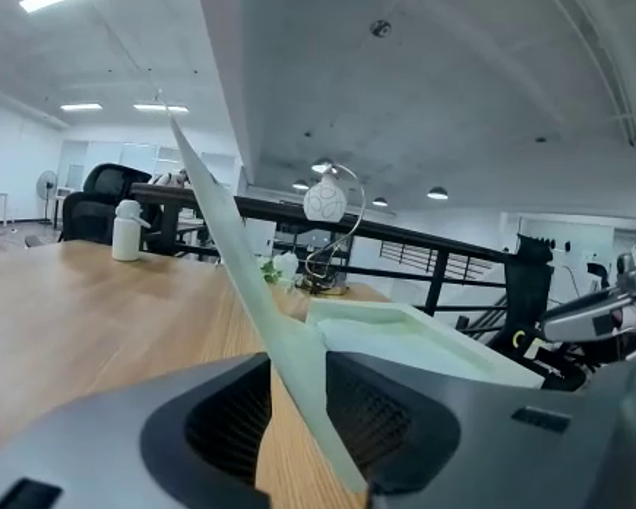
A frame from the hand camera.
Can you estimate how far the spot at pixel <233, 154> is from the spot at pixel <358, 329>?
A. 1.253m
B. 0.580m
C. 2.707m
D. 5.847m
D
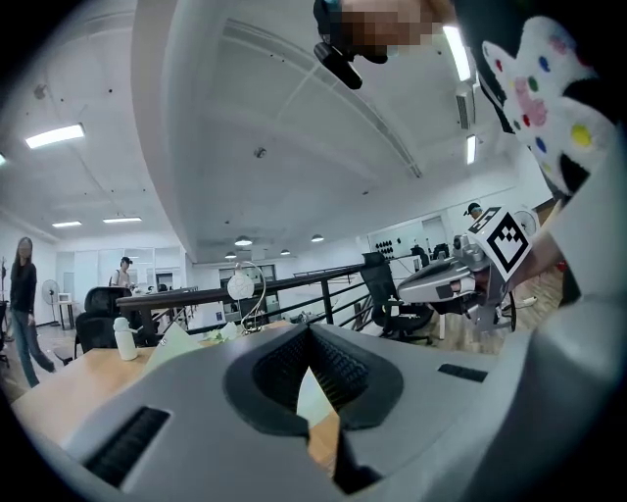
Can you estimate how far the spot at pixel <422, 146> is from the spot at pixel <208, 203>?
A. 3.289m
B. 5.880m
B
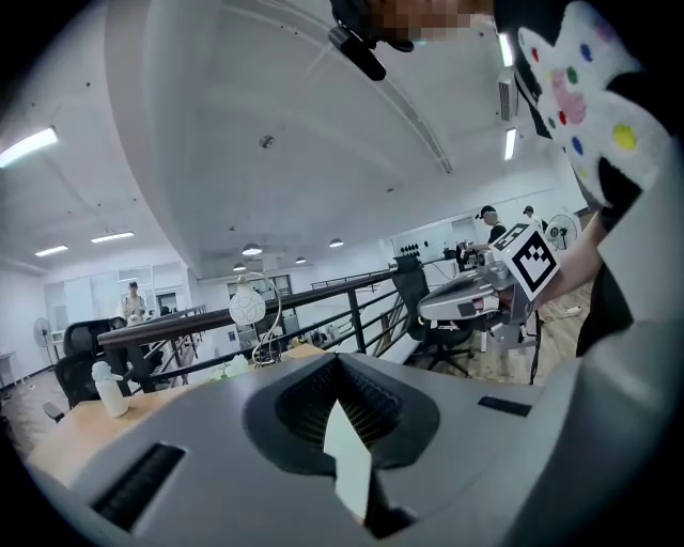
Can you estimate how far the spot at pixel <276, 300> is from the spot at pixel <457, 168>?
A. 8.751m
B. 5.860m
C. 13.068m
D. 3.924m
B
